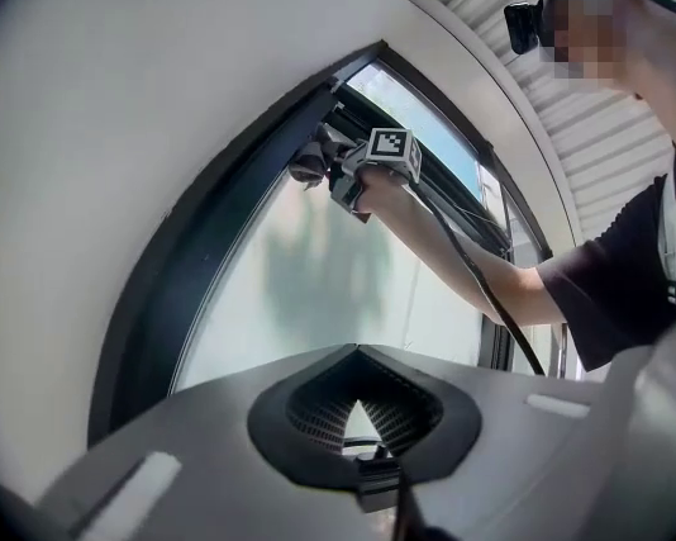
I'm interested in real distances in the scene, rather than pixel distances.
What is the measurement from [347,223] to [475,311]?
58.1 cm

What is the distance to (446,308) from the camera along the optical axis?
0.534 m

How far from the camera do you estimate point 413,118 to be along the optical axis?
2.247 ft

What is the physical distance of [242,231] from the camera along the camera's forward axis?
0.262 metres

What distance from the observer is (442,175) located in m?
0.475

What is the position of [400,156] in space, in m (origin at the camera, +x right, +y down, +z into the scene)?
(0.096, -0.175, 0.253)

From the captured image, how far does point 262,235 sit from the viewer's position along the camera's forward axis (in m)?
0.345

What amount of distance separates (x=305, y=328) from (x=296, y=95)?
19.04 inches

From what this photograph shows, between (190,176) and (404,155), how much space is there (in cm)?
31.5

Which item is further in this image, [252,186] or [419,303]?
[419,303]

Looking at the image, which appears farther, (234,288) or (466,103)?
(466,103)

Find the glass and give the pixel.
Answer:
(324, 297)

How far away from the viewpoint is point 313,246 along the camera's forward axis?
0.386 meters

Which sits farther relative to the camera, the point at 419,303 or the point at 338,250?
the point at 419,303

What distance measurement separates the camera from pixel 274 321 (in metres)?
0.332

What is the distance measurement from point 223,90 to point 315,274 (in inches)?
13.21

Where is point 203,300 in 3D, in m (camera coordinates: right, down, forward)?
(-0.172, 0.042, 0.219)

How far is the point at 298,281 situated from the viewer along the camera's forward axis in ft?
1.189
